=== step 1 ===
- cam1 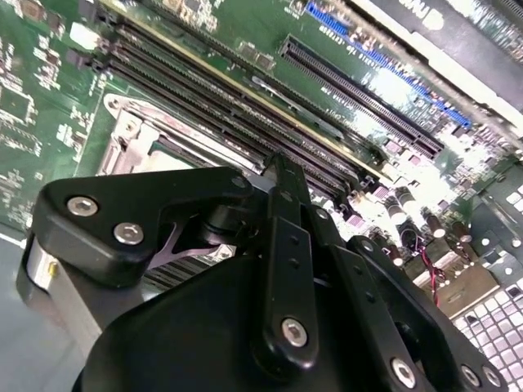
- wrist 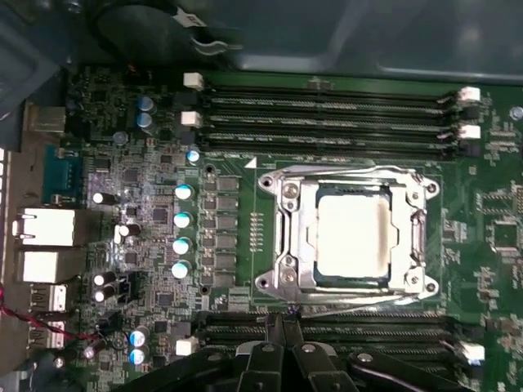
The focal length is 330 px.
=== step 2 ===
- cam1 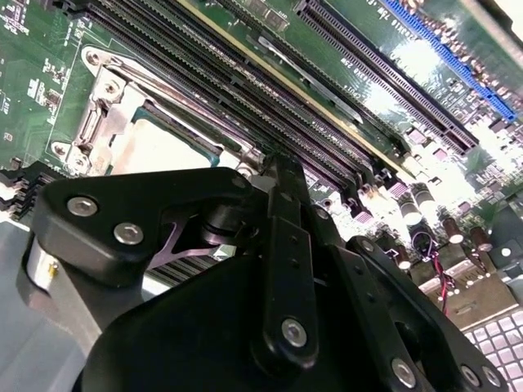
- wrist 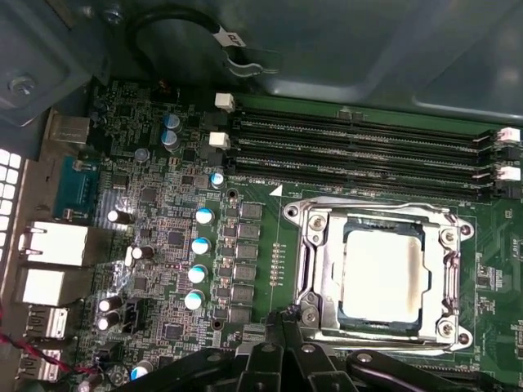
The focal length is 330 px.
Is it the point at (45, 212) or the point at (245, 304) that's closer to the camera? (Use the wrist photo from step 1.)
point at (45, 212)
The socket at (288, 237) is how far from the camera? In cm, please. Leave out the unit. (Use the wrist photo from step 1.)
17.7
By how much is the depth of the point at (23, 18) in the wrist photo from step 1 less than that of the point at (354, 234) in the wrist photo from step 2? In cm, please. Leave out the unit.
5.5
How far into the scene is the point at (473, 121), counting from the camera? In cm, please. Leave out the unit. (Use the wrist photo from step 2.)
18.5
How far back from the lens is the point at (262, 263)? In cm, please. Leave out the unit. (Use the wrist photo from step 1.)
18.0
